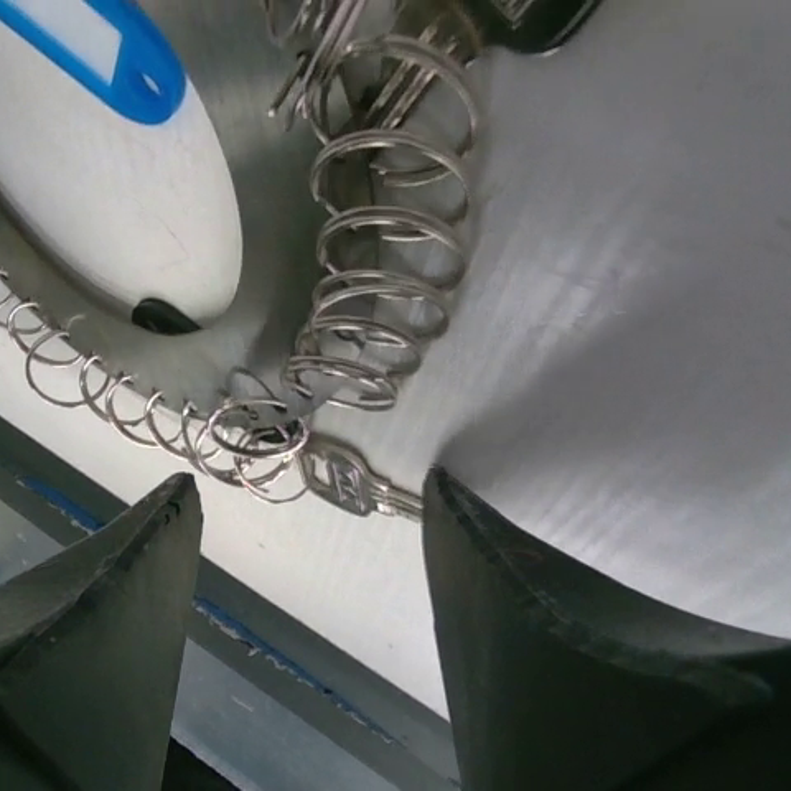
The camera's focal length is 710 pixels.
Prompt: If the silver key at <338, 477> shifted slightly right in the frame, would the horizontal distance between the silver key at <338, 477> and the blue-tagged key at <96, 37> shrink?
[A] no
[B] yes
Response: A

Prompt: Told to pick the object farther right in the photo, which should the robot choose: the blue-tagged key at <96, 37> or the silver key at <338, 477>?
[A] the silver key
[B] the blue-tagged key
Response: A

Prompt: After mirroring the image top-to-bottom, which would appear higher, the blue-tagged key at <96, 37> or the silver key at <338, 477>?
[A] the blue-tagged key
[B] the silver key
Response: B

